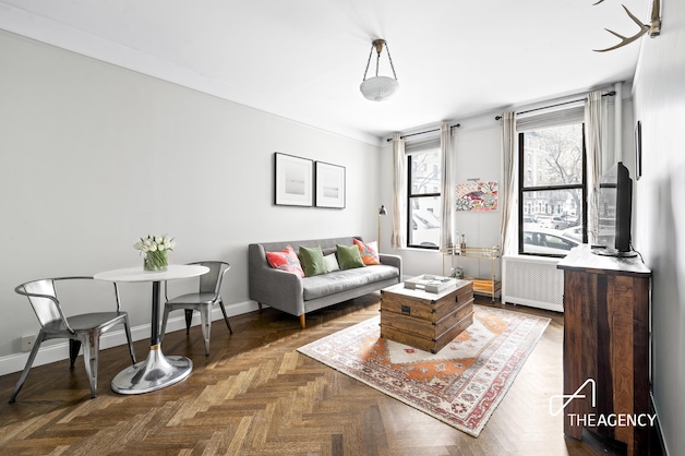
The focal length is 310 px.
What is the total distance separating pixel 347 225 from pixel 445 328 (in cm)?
283

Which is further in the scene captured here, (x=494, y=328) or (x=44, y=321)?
(x=494, y=328)

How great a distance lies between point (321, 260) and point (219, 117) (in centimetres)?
215

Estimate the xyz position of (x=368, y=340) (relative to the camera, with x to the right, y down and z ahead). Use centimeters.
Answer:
(25, 108, 297)

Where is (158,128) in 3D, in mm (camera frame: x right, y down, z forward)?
(-1850, -1005, 3111)

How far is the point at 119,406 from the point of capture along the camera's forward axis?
6.42ft

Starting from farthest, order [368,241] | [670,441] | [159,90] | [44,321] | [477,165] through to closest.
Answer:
[368,241], [477,165], [159,90], [44,321], [670,441]

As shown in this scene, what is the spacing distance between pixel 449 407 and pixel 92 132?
3.56 m

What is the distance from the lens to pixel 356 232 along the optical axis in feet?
18.2

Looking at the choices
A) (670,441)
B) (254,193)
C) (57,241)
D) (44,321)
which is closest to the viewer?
(670,441)

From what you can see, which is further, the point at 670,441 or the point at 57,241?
the point at 57,241

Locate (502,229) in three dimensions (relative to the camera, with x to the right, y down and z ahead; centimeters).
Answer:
(226, 2, 438)

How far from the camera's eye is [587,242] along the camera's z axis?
3.97 meters

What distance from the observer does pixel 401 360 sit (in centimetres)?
255

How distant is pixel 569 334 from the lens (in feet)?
5.43

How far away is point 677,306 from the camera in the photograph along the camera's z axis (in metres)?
1.35

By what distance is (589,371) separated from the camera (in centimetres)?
160

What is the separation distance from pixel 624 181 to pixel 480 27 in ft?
5.32

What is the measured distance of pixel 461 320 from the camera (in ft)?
10.3

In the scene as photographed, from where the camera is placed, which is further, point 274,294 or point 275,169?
point 275,169

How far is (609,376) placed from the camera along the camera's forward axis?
1.56 meters

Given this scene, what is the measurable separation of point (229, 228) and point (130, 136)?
1344 millimetres

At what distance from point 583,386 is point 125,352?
337cm
